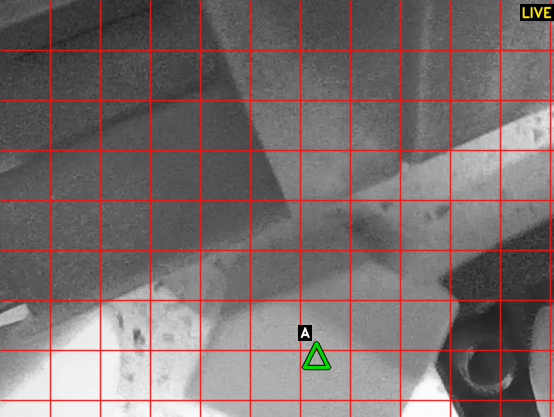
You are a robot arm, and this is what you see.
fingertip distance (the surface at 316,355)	13 mm
